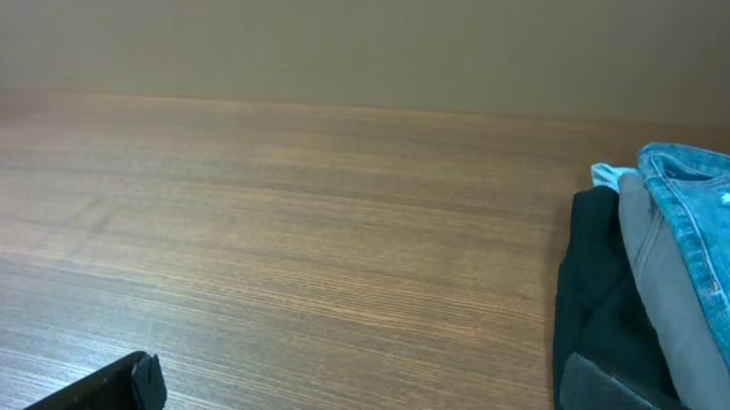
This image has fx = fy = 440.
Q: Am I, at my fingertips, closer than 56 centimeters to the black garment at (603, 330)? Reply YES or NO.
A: YES
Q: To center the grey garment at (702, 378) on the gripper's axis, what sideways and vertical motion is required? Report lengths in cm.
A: Aligning the claw with the grey garment at (702, 378) in gripper coordinates takes 17.5 centimeters to the right and 9.8 centimeters down.
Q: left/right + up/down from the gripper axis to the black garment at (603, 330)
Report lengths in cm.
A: Move the gripper 15.0 centimeters to the right and 10.7 centimeters down.
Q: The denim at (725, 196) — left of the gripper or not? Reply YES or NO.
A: NO
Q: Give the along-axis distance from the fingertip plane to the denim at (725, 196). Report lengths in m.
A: Something like 0.234 meters.
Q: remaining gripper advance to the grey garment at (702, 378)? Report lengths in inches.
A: Close to 3.8 inches.
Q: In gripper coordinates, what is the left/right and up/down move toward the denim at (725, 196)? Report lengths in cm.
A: In gripper coordinates, pointing the fingers straight at the denim at (725, 196) calls for a shift of 27.4 centimeters to the right and 5.1 centimeters down.
